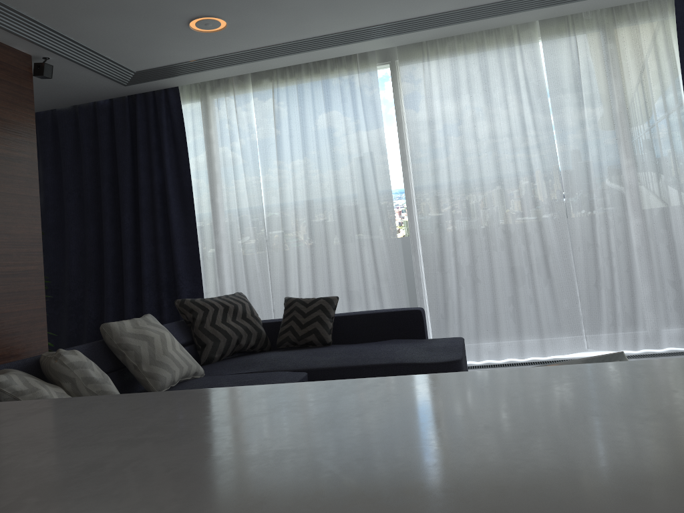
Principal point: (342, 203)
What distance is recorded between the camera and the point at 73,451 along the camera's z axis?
0.41 m

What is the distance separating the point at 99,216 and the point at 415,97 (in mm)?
2995

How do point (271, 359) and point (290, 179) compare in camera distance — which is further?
point (290, 179)

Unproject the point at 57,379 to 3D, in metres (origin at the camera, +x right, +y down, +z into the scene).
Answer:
(-1.13, 0.70, 2.33)

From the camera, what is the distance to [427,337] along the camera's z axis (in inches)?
160

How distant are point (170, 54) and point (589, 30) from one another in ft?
10.5

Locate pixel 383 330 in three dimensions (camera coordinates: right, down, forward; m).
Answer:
(0.28, 0.88, 4.08)

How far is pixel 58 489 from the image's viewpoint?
33 cm

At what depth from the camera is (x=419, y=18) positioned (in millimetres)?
4234

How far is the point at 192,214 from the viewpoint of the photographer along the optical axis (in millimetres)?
5097

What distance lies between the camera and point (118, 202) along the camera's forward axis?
5.30 meters

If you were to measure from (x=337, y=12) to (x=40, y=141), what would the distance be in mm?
3179

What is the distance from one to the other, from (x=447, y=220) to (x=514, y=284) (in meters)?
0.70

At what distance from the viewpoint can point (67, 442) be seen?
0.43 m

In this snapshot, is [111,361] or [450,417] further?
[111,361]

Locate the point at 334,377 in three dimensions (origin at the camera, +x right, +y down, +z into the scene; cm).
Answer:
(-4, 97, 328)

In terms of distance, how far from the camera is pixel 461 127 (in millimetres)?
4619

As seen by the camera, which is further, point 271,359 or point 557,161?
point 557,161

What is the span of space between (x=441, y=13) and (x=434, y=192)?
4.39ft

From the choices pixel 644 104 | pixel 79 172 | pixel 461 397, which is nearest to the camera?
pixel 461 397

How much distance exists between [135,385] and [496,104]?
3271 millimetres

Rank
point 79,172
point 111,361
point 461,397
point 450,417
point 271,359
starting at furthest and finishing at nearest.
point 79,172
point 271,359
point 111,361
point 461,397
point 450,417

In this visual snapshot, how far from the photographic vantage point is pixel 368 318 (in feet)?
13.5
